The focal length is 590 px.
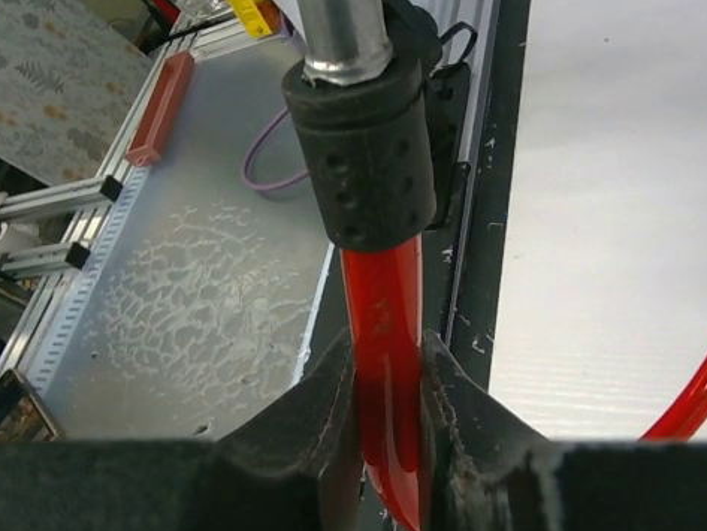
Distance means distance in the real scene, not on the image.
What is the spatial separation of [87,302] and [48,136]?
5.441ft

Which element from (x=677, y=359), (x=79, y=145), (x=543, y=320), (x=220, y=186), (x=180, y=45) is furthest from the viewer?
(x=79, y=145)

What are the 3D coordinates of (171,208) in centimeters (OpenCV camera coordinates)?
(-22.3, -7.0, 73.6)

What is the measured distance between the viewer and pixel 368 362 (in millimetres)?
113

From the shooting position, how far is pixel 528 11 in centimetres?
60.6

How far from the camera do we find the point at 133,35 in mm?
2604

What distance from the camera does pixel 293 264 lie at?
576mm

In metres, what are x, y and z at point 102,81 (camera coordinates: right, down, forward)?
(-0.958, -0.704, 2.297)

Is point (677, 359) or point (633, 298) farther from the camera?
point (633, 298)

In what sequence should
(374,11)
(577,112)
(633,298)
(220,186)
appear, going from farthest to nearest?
(220,186), (577,112), (633,298), (374,11)

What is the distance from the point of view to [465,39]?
2.041ft

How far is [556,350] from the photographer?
403 mm

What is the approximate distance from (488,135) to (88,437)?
491 millimetres

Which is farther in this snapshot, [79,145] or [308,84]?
[79,145]

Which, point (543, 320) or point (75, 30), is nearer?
point (543, 320)

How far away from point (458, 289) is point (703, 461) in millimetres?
453

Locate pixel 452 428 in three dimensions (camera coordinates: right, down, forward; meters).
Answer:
(0.014, 0.023, 0.083)

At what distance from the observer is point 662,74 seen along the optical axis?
476 mm

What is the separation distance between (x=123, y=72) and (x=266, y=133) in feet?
6.358

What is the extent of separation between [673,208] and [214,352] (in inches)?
16.42

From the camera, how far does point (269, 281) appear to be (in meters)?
0.580

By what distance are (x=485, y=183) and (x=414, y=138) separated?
449 mm

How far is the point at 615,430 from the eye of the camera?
1.171 feet
